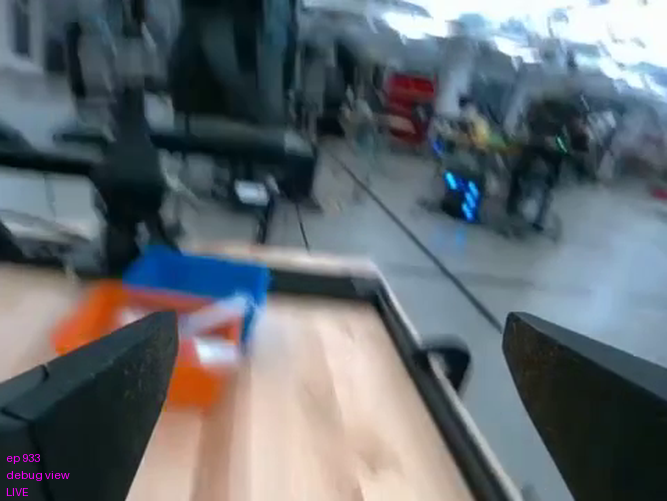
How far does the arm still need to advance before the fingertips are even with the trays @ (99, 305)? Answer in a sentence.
Along the gripper's pointing direction, the trays @ (99, 305) lies ahead of the fingertips by 31.0cm.
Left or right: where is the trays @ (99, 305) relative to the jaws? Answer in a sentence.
In this image, the trays @ (99, 305) sits on the gripper's left.
